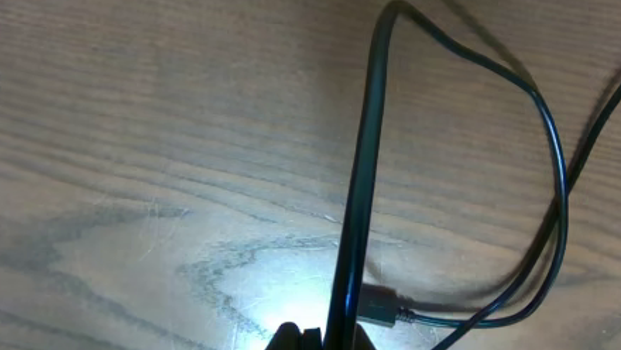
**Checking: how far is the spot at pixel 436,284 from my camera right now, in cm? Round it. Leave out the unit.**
24

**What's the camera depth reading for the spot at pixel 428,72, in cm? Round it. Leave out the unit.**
22

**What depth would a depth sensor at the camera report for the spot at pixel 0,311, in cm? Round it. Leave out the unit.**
24

